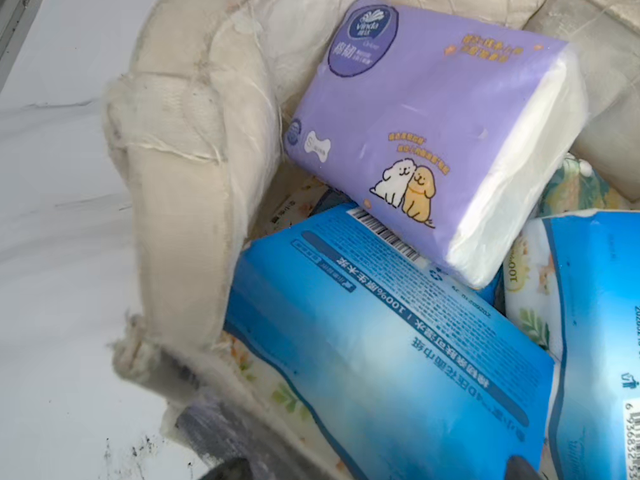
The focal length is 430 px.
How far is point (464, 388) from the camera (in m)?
0.155
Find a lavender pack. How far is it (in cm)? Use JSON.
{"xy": [431, 132], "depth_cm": 17.8}
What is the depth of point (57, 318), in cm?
32.8
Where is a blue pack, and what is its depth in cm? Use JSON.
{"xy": [390, 357], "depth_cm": 15.2}
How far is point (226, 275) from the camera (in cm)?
12.9
